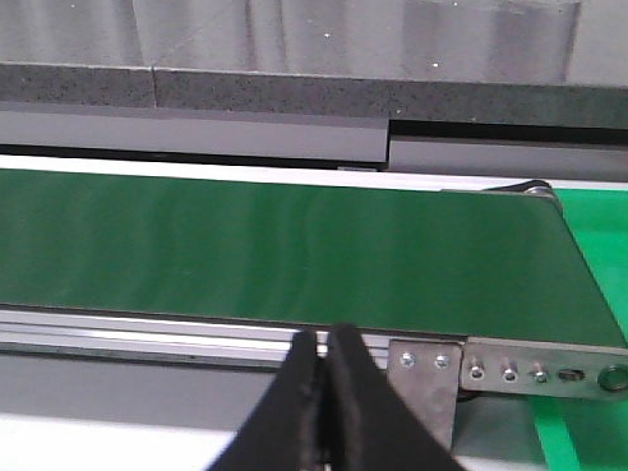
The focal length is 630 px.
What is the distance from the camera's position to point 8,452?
32.0cm

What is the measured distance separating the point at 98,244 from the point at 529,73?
1.362 ft

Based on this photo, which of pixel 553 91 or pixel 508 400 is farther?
pixel 553 91

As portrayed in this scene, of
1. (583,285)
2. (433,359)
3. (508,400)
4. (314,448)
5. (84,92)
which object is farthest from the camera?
(84,92)

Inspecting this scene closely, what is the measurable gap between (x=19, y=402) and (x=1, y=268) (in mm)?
74

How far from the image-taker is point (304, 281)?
1.079 feet

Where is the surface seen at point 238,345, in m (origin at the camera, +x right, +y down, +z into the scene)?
(-0.036, 0.052, 0.304)

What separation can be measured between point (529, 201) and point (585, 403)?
129 millimetres

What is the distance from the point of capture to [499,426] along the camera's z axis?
33.7 centimetres

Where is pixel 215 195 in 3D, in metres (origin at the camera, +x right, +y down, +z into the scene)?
(-0.065, -0.026, 0.410)

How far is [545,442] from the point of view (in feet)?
0.974

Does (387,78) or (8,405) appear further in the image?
(387,78)

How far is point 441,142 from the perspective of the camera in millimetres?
600

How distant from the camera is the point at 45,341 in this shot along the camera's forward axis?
31.3 cm

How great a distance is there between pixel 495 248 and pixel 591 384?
0.095m

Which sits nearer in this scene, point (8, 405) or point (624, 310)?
point (8, 405)

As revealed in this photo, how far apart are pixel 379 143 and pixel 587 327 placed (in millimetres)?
339

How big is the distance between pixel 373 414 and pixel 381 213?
1.020ft

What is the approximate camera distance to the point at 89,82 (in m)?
0.579

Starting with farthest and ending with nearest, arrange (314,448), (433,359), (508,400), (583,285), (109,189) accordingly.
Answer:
(109,189) → (508,400) → (583,285) → (433,359) → (314,448)

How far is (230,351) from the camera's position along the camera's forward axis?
305mm

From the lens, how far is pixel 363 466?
0.073 m

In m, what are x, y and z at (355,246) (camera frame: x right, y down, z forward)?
(0.024, 0.006, 0.357)
